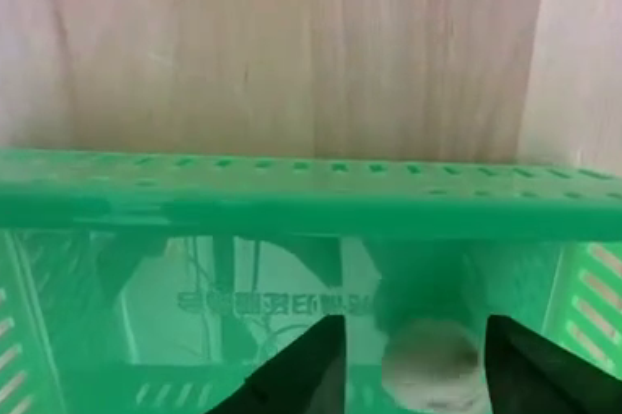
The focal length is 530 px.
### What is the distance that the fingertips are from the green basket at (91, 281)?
8 centimeters

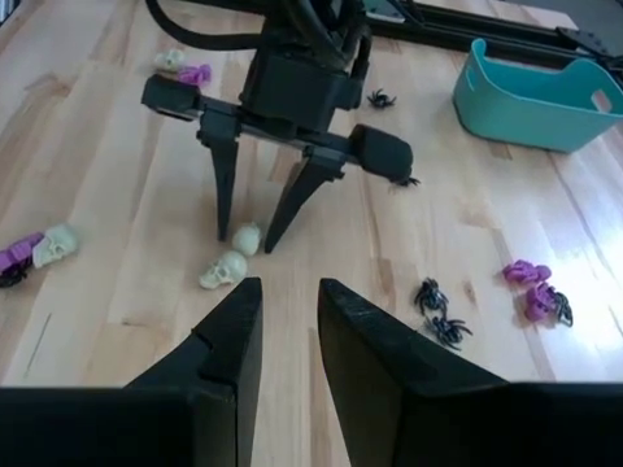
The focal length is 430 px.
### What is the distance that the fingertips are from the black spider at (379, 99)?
39 centimeters

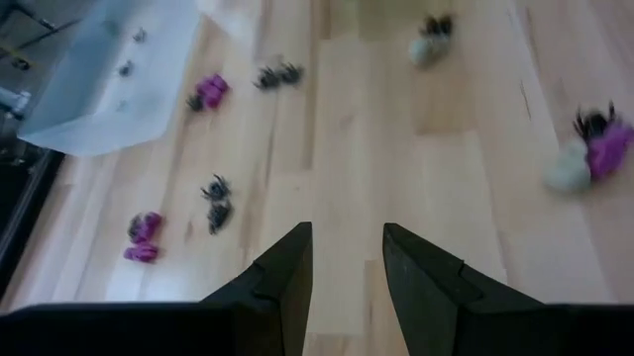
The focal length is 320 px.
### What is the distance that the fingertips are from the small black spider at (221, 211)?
21 centimeters

